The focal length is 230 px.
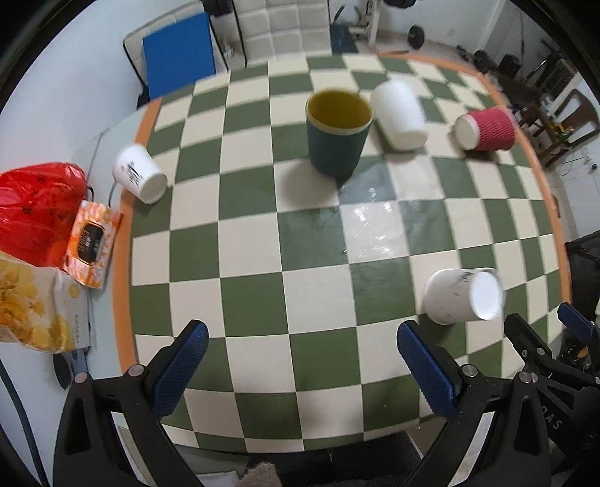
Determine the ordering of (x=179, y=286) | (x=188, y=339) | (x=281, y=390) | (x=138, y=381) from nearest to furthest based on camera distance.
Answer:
(x=138, y=381), (x=188, y=339), (x=281, y=390), (x=179, y=286)

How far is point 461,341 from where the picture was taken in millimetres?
246

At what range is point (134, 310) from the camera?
27.8 cm

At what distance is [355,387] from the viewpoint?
0.24 m

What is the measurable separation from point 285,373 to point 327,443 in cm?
12.3

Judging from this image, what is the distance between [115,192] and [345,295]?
1.482ft

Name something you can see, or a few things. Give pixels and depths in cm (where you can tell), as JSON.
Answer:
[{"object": "red plastic bag", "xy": [36, 206]}, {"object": "snack bag", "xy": [36, 304]}, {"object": "orange wipes packet", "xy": [92, 249]}, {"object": "printed white cup", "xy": [138, 172], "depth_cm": 25.9}]

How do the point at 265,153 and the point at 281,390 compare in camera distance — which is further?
the point at 265,153

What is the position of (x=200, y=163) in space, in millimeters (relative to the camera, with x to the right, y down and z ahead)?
(-160, -143, 319)

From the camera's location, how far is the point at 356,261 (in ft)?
0.91

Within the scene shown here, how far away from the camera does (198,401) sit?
0.25m

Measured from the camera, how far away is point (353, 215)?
11.36 inches

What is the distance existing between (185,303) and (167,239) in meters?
0.10

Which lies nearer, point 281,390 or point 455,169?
point 281,390

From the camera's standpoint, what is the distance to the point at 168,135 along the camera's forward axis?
0.34 metres

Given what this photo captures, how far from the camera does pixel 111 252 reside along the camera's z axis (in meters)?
0.30

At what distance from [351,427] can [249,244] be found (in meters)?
0.28

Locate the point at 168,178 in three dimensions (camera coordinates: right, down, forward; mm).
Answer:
(-219, -124, 318)
